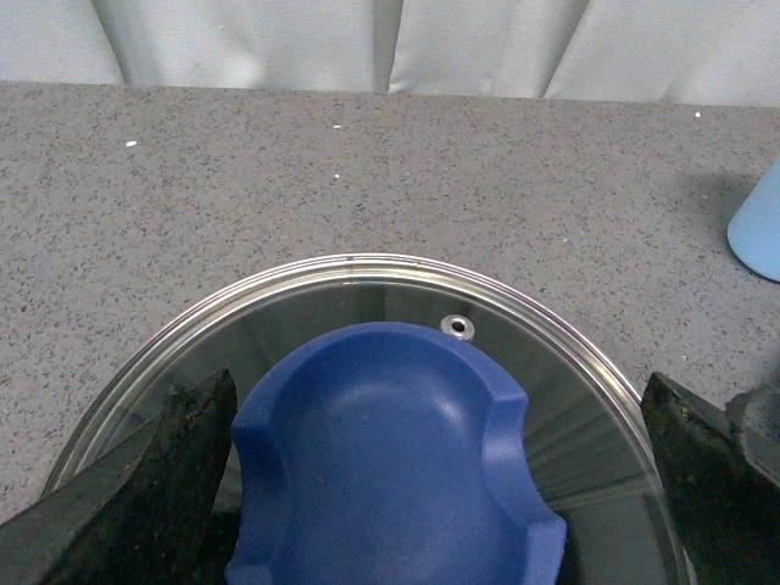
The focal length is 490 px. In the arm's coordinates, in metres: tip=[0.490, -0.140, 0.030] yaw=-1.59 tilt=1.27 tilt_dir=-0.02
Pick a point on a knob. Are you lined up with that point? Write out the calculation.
Knob: at (390, 463)
Where the gripper would land if lowered vertically: (438, 389)
Gap right in the image ≈ -0.010 m
Gap up in the image ≈ -0.018 m
Image right, in the arm's axes = (cos(yaw), sin(yaw)) = (cos(-1.59), sin(-1.59)) = (-0.019, -1.000)
Image up, in the arm's axes = (-sin(yaw), cos(yaw)) = (1.000, -0.019)
Move = gap right × image right + gap up × image up = -0.010 × (-0.019, -1.000) + (-0.018) × (1.000, -0.019) = (-0.018, 0.010) m
New position = tip + move = (0.490, -0.140) + (-0.018, 0.010) = (0.472, -0.130) m
Distance to move = √((-0.018)² + 0.010²) = 0.021 m
Lined up (within 0.02 m)? 0.021 ≥ 0.02, so no
